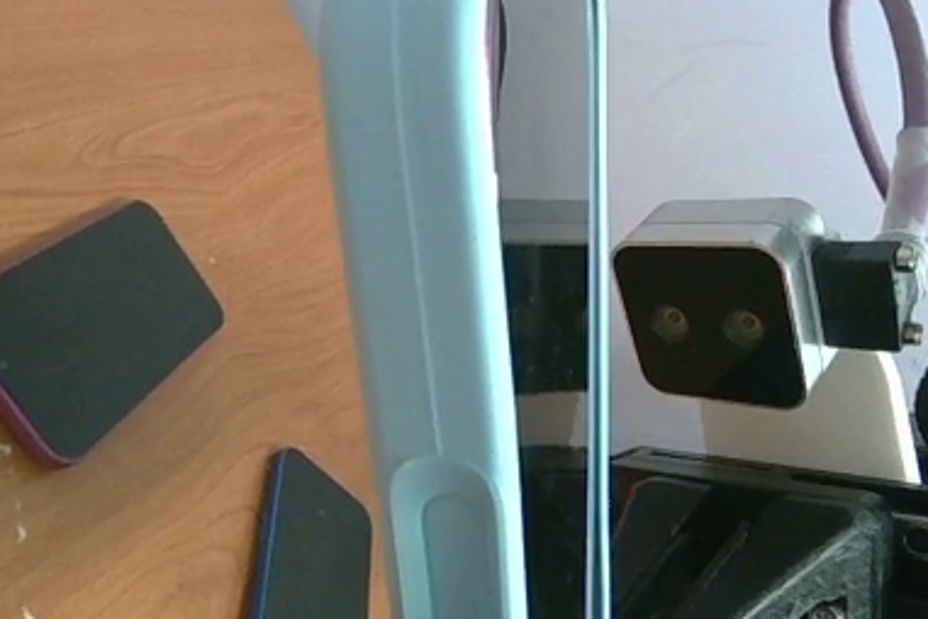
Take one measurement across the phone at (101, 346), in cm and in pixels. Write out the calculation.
Physical size ~ 7.0 cm
Edge pixels: (32, 253), (142, 400)
Size in pixels = sqrt((142 - 32)**2 + (400 - 253)**2) = 184 px
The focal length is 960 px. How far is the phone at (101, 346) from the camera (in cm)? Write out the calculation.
Depth = focal length * physical size / size in pixels = 960 * 7.0 / 184 = 36.5 cm
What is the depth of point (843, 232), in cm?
68.8
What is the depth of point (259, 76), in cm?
61.7
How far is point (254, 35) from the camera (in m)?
0.64
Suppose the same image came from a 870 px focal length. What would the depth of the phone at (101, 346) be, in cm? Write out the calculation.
Depth = focal length * physical size / size in pixels = 870 * 7.0 / 184 = 33.1 cm
